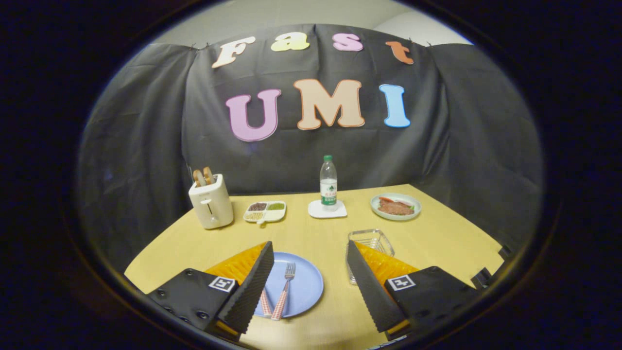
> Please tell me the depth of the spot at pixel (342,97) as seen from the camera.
It's about 0.670 m away.
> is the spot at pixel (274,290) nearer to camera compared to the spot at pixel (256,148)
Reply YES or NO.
YES.
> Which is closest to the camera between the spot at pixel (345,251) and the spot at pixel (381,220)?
The spot at pixel (345,251) is closest.
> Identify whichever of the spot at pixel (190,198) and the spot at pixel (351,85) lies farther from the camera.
the spot at pixel (351,85)
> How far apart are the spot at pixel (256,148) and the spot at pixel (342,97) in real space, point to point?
About 0.515 m apart.
